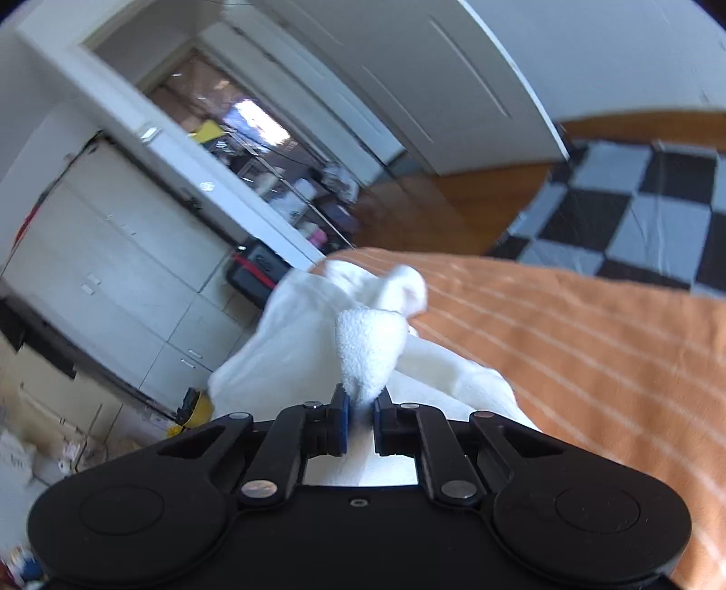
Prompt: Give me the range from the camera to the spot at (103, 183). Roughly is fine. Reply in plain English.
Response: Approximately 5 ft.

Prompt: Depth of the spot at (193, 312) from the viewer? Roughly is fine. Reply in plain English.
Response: Roughly 6 ft.

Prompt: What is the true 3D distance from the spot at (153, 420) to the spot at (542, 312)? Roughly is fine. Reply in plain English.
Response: The distance is about 7 ft.

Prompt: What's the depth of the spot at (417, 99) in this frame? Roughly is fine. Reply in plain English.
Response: It's 4 ft away.

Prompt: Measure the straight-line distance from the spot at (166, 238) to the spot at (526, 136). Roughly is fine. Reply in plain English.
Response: Somewhere around 6 ft.

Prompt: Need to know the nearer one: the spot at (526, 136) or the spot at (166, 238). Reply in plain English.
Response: The spot at (526, 136).

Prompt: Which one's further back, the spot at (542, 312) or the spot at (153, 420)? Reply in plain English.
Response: That's the spot at (153, 420).

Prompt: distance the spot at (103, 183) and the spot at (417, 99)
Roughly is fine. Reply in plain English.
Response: Roughly 6 ft in a straight line.

